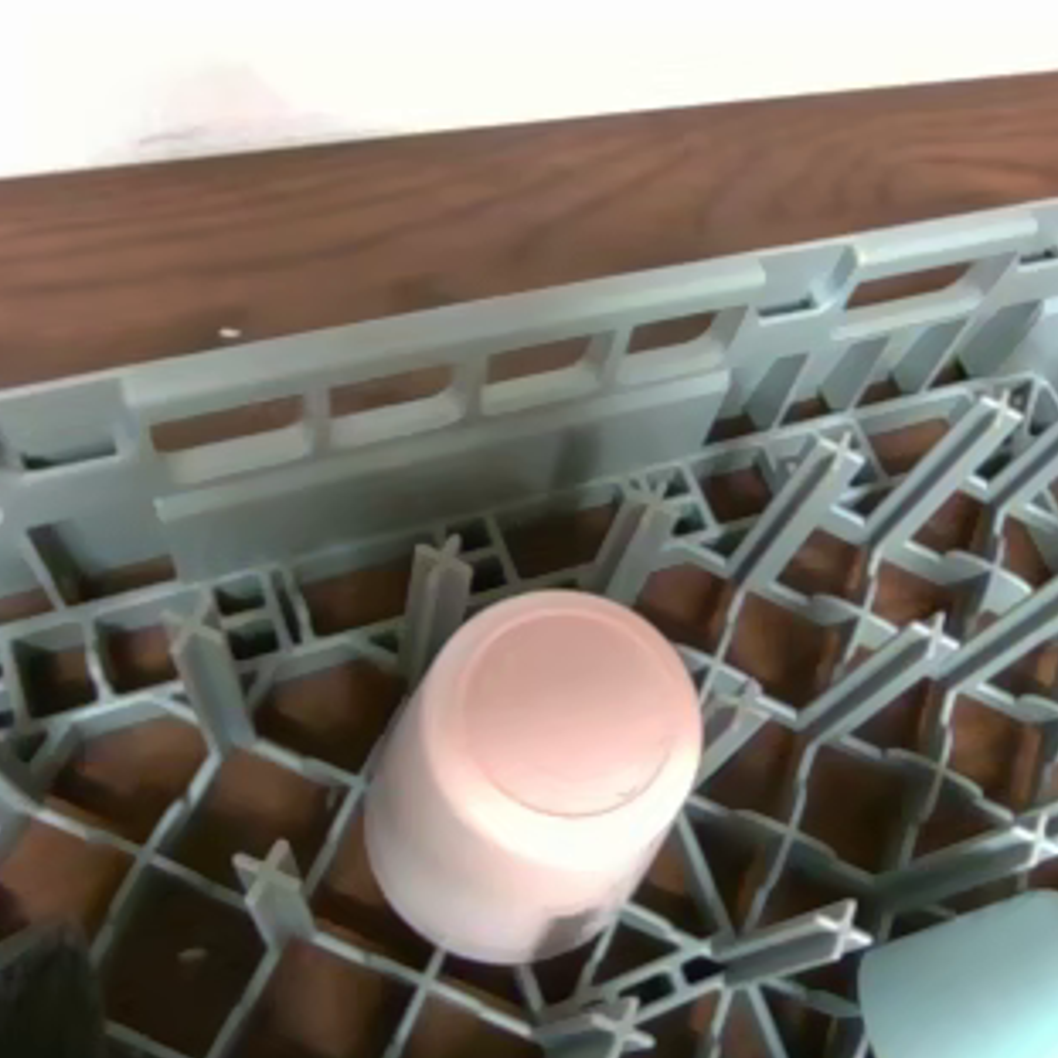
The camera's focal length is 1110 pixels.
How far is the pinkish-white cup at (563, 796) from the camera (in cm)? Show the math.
Physical size ~ 5.6 cm
Edges: (410, 700), (652, 852)
Size in pixels = sqrt((652 - 410)**2 + (852 - 700)**2) = 286 px
Depth = focal length * physical size / size in pixels = 1110 * 5.6 / 286 = 21.7 cm
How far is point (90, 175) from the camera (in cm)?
36.9
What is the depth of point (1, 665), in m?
0.28
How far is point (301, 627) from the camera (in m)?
0.31
